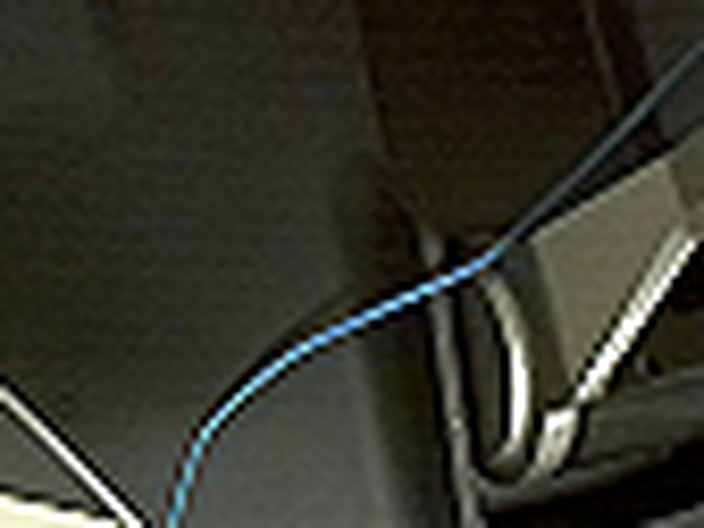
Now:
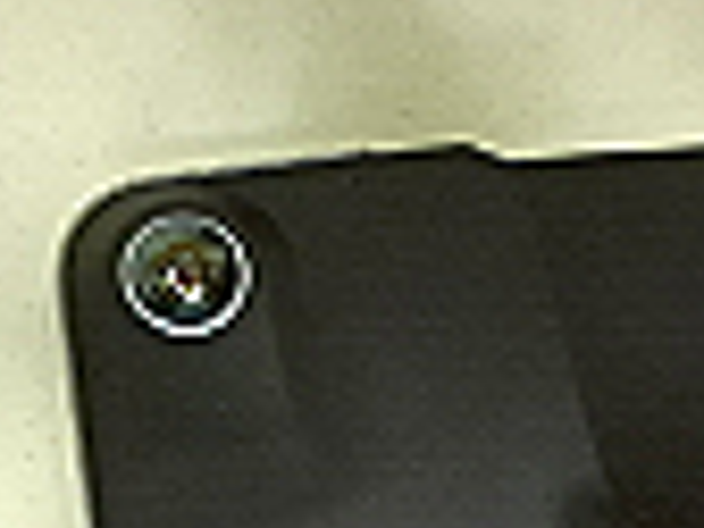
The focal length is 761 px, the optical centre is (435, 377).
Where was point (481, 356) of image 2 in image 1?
[279, 32]
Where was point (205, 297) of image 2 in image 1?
out of view
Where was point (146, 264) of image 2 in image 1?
out of view
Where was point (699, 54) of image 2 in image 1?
out of view
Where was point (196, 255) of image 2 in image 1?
out of view
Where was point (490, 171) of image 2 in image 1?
out of view
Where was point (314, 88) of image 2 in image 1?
out of view
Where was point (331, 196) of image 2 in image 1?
out of view
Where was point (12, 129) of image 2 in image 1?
out of view
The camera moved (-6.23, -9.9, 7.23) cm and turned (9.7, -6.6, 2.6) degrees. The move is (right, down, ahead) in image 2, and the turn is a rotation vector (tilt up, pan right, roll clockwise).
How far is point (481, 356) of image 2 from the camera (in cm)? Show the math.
In image 1: (279, 32)
Lens distortion: small
Without the rotation = (279, 32) rotated by (-9.7, 6.6, -2.6) degrees = (364, 187)
Parallax in y = 187 - 356 = -169 px
Pixels from centre = 187 - 377 = -190 px
Depth = (focal length * move down - pixels from centre * move ahead) / parallax = (761 * (-9.9) - (-190) * 7.23) / (-169) = (-7533.9 - (-1373.7)) / (-169) = -6160.2 / (-169) = 36.5 cm
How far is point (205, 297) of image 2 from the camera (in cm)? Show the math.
In image 1: out of view, so can't triangulate
Depth by eye ~ 33.1 cm
